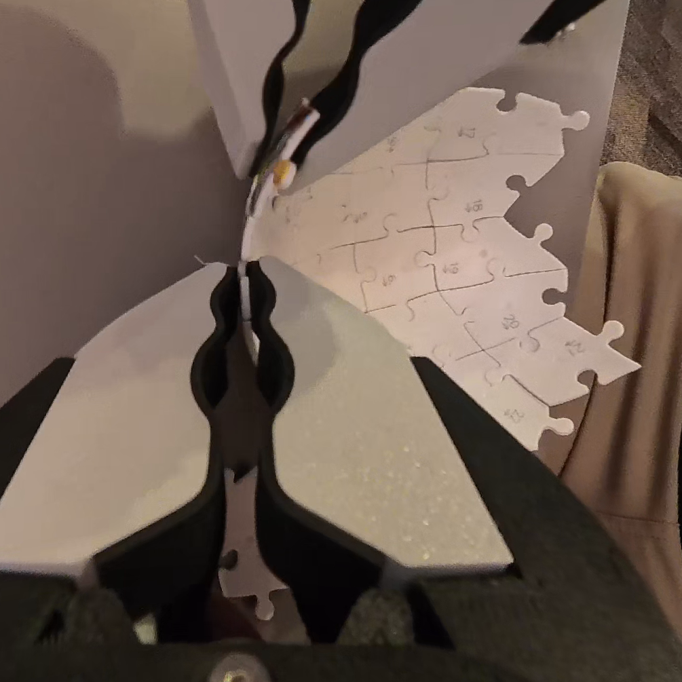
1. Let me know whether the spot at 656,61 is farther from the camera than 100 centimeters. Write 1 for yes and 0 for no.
1
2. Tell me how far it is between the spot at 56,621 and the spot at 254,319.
Roughly 7.3 centimeters
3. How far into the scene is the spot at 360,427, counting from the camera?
Roughly 8.3 centimeters
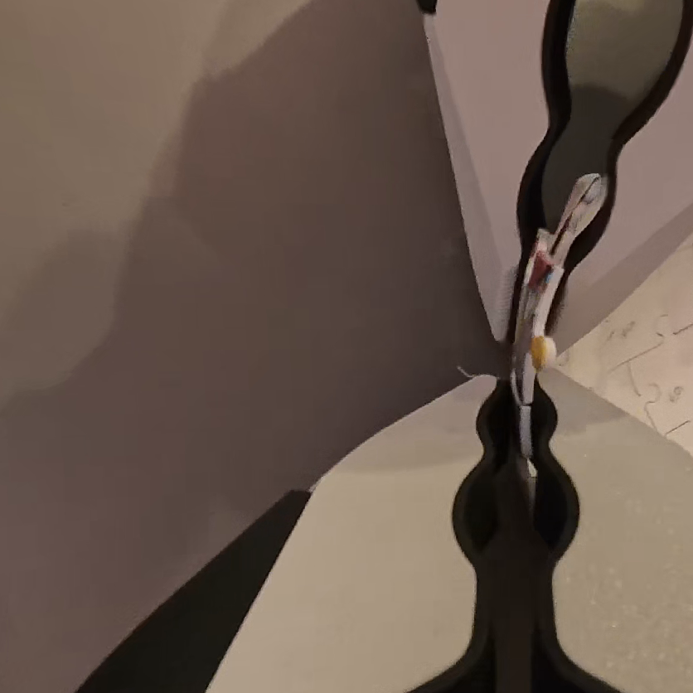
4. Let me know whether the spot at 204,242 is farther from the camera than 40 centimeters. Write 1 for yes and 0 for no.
0
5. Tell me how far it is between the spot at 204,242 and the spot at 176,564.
Roughly 6.8 centimeters
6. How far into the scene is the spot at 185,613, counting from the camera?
Roughly 8.0 centimeters
